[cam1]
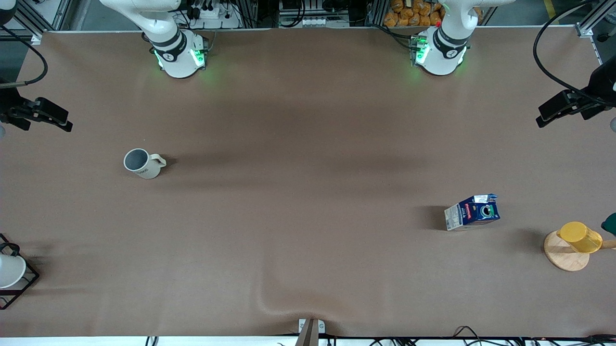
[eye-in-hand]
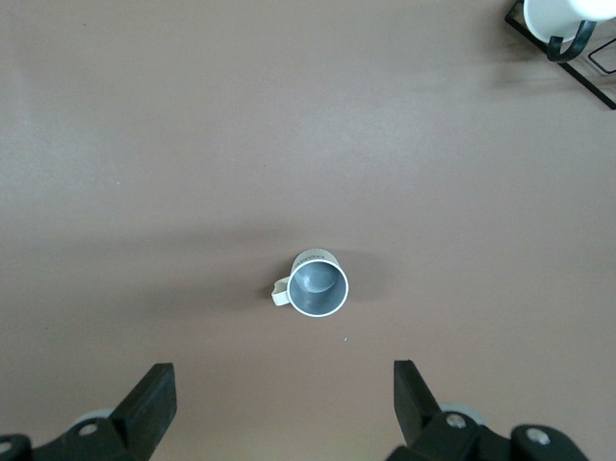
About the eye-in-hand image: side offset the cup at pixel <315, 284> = right by 0.024 metres
